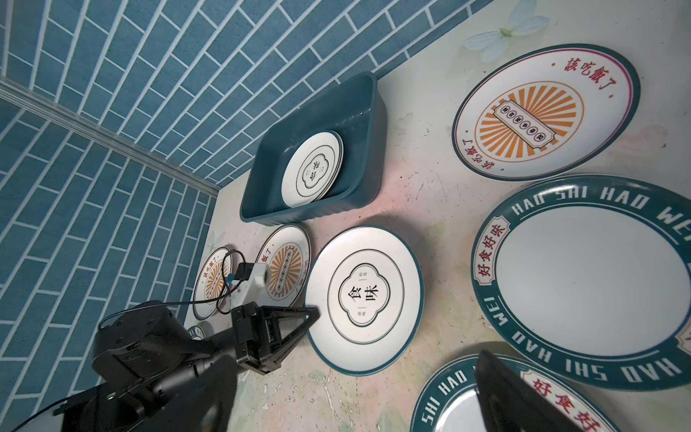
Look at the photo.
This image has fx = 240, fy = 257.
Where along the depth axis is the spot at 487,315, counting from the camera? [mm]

Its depth is about 253 mm.

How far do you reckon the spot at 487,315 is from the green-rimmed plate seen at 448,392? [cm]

That's roughly 8.6 cm.

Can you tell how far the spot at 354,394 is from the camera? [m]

I'd say 0.327 m.

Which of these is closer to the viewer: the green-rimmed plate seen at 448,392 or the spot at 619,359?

Looks like the spot at 619,359.

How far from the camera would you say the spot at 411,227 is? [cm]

36.3 cm from the camera.

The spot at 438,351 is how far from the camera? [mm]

That's 286 mm.

